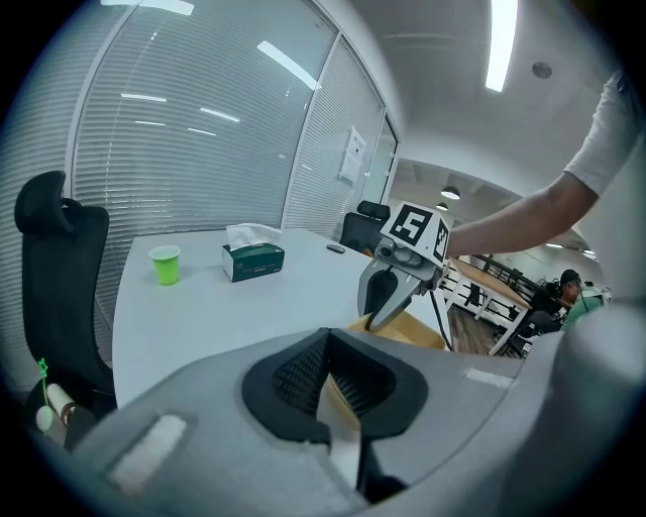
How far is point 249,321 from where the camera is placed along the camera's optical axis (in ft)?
0.871

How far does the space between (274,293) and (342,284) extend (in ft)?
0.755

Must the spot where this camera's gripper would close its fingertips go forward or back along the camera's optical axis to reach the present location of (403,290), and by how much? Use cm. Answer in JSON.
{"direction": "forward", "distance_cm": 9.0}

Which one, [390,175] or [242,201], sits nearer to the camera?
[242,201]

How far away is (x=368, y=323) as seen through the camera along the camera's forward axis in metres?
0.206

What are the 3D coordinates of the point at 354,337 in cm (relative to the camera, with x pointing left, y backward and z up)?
(-1.9, -9.1, -5.3)

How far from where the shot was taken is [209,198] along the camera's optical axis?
0.587 metres

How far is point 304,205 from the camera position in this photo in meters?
1.099

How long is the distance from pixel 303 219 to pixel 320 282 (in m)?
0.776

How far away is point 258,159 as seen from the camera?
0.687 metres

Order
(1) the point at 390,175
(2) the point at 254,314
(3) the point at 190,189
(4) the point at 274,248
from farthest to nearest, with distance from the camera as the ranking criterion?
(1) the point at 390,175 > (3) the point at 190,189 > (4) the point at 274,248 > (2) the point at 254,314

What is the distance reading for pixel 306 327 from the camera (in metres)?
0.294

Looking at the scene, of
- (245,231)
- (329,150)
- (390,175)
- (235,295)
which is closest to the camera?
(235,295)

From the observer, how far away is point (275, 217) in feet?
3.059

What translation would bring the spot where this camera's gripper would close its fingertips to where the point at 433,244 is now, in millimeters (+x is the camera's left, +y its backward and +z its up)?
(-128, -57, 68)

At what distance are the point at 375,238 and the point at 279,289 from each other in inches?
48.45

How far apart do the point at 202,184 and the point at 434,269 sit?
0.853m

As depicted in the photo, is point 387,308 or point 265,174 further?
point 265,174

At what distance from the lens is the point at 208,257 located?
422 mm

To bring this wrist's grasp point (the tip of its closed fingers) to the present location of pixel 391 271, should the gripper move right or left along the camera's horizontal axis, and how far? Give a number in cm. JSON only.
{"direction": "right", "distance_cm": 9.5}

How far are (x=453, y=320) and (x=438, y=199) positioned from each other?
9.237 ft

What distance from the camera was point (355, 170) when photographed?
142.4 centimetres

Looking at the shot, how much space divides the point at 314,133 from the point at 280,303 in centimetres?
108.5

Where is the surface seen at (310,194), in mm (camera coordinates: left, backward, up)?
(110, -1098, 470)

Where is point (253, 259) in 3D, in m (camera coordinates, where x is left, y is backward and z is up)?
(0.186, -0.377, -0.007)

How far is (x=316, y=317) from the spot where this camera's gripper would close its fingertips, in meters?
0.237

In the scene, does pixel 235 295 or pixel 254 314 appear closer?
pixel 254 314
